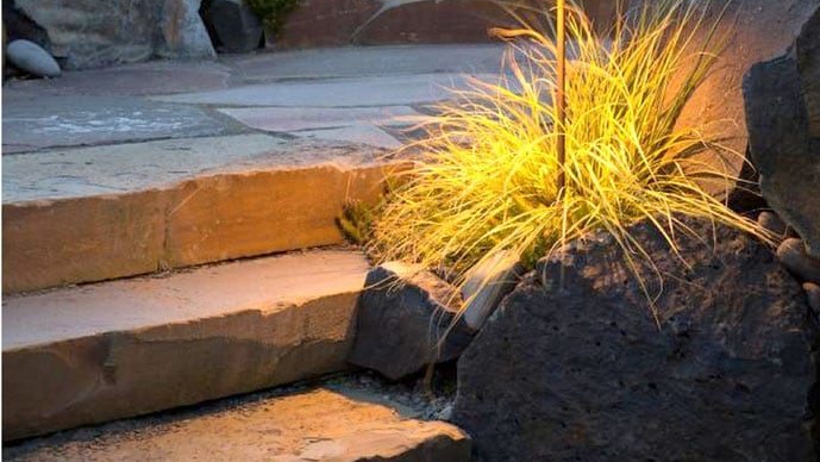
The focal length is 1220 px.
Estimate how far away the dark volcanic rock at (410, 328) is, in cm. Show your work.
Edges: (352, 334), (473, 334)
Actual size ≈ 29.8 cm
Size in pixels = 473 - 352 = 121 px
Distance from the camera = focal length × actual size / size in pixels = 1220 × 29.8 / 121 = 300.5 cm
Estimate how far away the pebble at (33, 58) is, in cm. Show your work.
Edges: (6, 46), (61, 73)
Actual size ≈ 25.0 cm
Size in pixels = √((61 - 6)² + (73 - 46)²) = 61 px
Distance from the camera = focal length × actual size / size in pixels = 1220 × 25.0 / 61 = 500.0 cm
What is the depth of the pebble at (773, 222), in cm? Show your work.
Edges: (758, 215), (785, 232)
Actual size ≈ 7.5 cm
Size in pixels = √((785 - 758)² + (232 - 215)²) = 32 px
Distance from the camera = focal length × actual size / size in pixels = 1220 × 7.5 / 32 = 285.9 cm
